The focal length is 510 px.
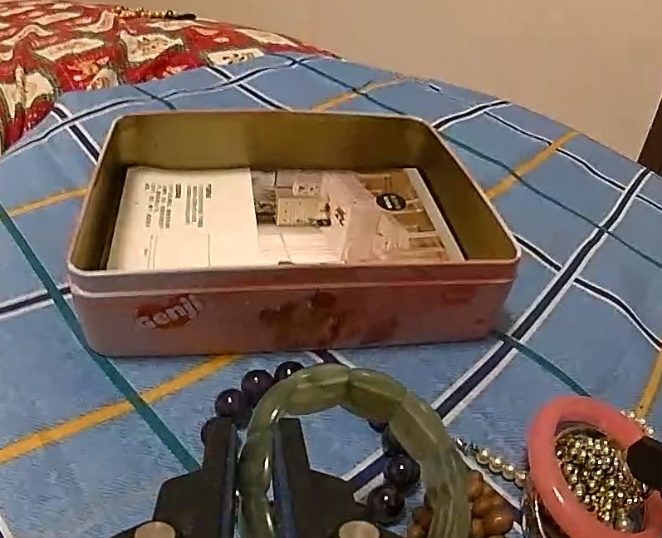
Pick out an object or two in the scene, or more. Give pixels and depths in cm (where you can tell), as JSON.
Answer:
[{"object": "pink open tin", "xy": [292, 303], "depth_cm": 20.3}, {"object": "green jade bangle", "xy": [398, 415]}]

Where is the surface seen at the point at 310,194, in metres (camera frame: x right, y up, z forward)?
(-0.012, 0.046, 0.314)

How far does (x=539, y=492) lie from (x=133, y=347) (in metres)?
0.170

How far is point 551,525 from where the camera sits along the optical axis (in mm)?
159

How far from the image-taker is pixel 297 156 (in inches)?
12.86

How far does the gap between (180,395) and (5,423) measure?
73mm

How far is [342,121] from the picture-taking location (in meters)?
0.314

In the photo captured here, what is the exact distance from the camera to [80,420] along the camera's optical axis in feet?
0.566

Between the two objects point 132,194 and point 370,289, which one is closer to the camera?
point 370,289

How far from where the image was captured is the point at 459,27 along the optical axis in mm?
1241

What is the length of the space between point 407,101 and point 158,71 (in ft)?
0.812

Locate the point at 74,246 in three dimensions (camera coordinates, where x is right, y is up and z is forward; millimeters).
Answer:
(-101, 10, 185)

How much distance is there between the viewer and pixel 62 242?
0.816 ft

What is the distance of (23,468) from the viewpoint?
0.487 feet

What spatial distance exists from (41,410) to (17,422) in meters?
0.011

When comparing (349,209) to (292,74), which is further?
(292,74)

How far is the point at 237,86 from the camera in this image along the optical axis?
418mm

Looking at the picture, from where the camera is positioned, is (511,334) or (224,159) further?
(224,159)
